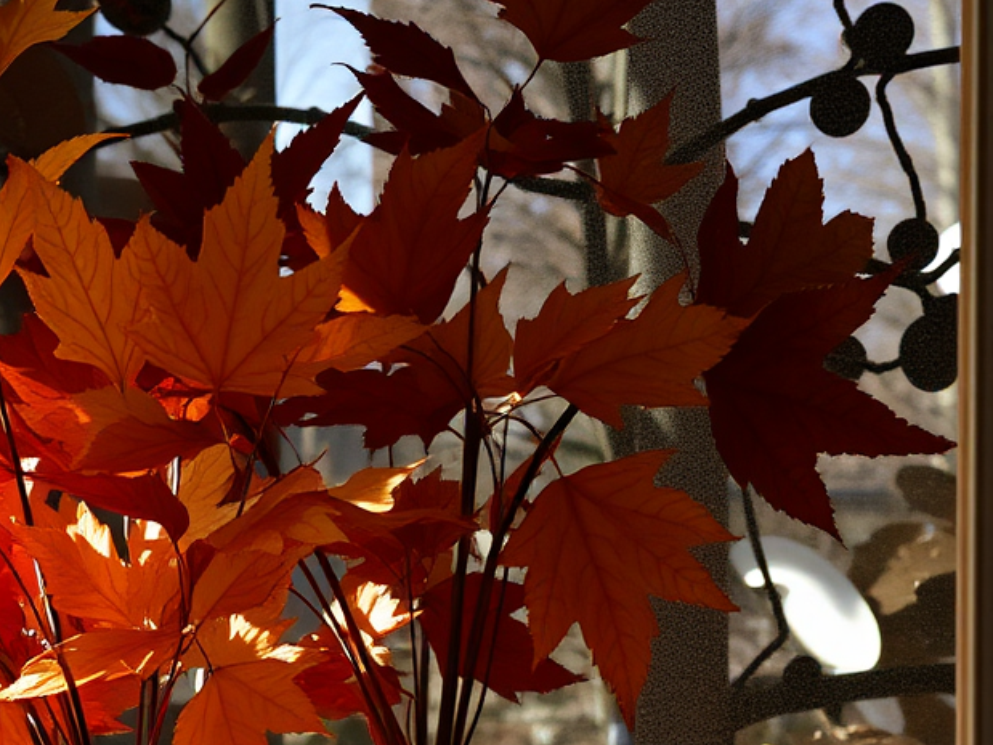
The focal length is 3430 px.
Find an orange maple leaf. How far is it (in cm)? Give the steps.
Location: (612, 562)
Opposite edges: (624, 716), (636, 455)
Size in pixels = sqrt((636 - 624)**2 + (716 - 455)**2) = 261 px
Real size ~ 6.6 cm
Distance = focal length * real size / size in pixels = 3430 * 6.6 / 261 = 86.7 cm
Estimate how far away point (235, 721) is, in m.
0.866
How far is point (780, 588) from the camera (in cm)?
101.5
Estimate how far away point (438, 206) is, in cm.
86.9
